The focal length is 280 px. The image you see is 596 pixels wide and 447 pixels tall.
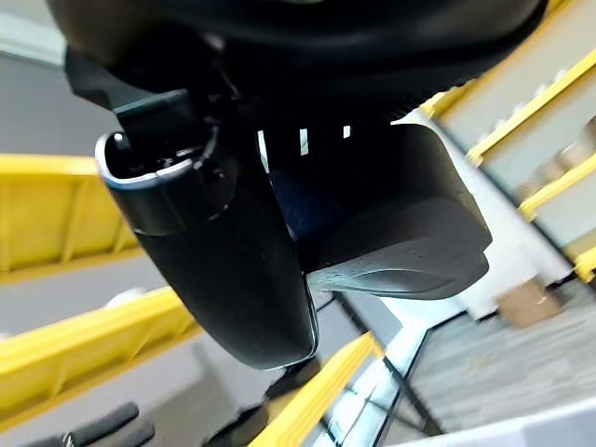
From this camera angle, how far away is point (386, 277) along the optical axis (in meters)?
0.106

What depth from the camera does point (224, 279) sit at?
0.216ft

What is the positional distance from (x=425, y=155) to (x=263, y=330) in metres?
0.073

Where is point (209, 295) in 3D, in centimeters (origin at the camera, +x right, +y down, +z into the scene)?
(-2.1, 1.6, 6.9)

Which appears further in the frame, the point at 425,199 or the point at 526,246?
the point at 526,246

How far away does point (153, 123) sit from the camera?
2.08 inches

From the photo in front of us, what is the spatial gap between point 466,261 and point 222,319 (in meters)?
0.095

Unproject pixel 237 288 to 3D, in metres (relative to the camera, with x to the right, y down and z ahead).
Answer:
(-0.014, 0.014, 0.068)

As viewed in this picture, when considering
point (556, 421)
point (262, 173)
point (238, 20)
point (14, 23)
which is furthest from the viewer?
point (14, 23)

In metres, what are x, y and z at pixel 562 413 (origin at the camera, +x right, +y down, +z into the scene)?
(0.312, 0.212, 0.317)

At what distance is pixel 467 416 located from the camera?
4.030 ft

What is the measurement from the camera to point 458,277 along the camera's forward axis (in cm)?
12.0

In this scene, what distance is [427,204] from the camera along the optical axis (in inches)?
3.31

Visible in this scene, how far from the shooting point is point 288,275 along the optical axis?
0.235 ft

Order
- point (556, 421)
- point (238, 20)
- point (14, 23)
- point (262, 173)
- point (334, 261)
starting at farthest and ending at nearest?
point (14, 23) > point (556, 421) > point (334, 261) > point (262, 173) > point (238, 20)

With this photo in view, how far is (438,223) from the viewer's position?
0.088 metres

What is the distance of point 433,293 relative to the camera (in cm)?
12.8

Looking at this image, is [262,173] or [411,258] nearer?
[262,173]

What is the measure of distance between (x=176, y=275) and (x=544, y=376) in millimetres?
1588

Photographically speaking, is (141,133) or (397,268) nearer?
(141,133)

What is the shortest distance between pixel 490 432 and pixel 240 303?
470mm

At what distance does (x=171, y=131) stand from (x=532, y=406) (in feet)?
4.916

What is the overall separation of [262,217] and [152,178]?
2.3 centimetres
